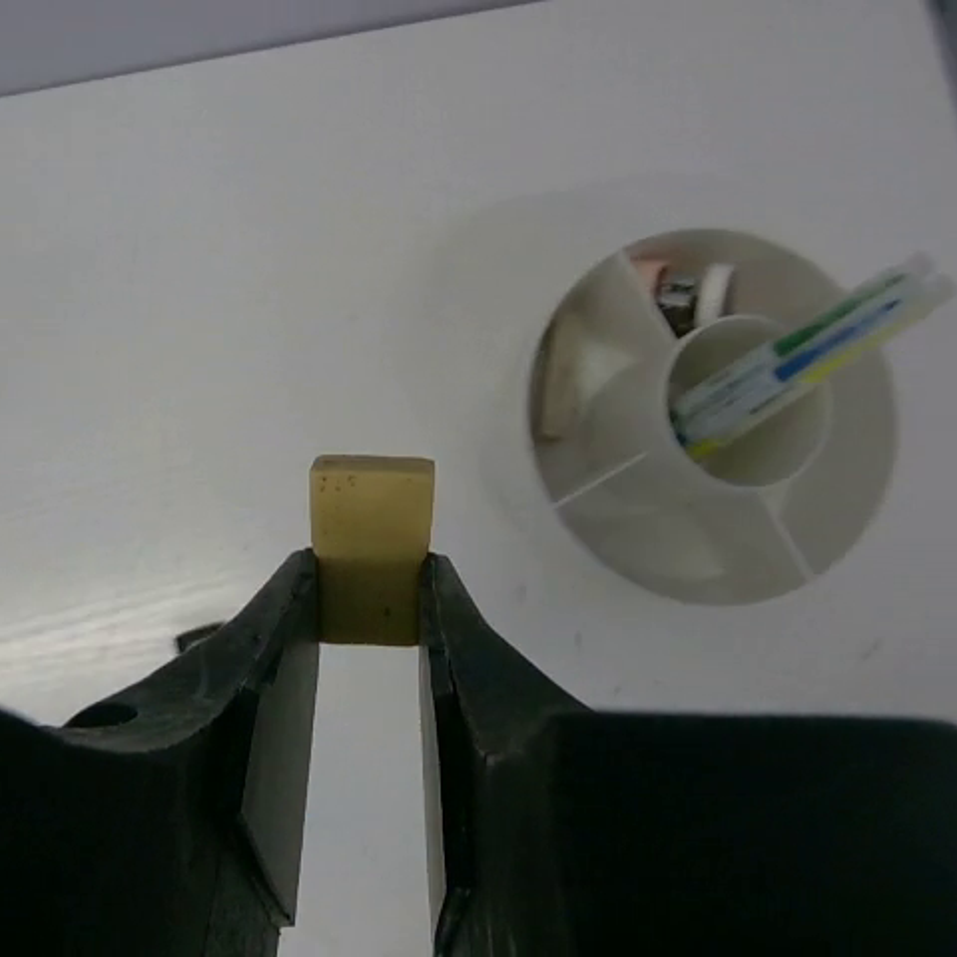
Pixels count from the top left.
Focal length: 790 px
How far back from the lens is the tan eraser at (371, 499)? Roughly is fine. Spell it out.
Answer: One hundred thirty-six millimetres
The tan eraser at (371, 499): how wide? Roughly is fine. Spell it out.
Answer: Twenty millimetres
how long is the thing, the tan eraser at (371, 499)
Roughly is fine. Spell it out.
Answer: Thirty-three millimetres
